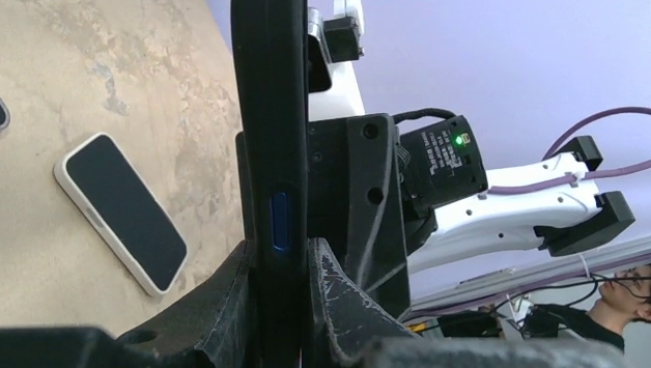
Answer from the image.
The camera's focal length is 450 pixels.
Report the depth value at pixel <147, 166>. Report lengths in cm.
45.8
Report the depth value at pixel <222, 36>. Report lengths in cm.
75.5
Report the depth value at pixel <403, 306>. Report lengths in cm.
23.0
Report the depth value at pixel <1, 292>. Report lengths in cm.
28.0
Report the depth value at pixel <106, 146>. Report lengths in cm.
39.4
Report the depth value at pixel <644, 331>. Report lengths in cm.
262.0
